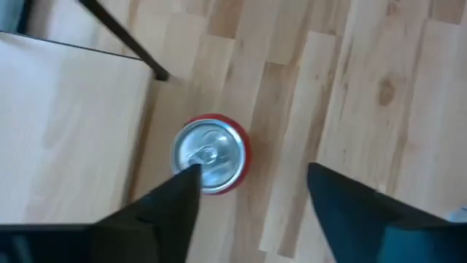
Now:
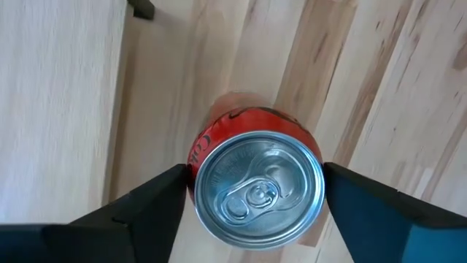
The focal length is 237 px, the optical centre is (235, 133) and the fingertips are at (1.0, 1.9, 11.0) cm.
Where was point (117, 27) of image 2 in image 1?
[143, 86]
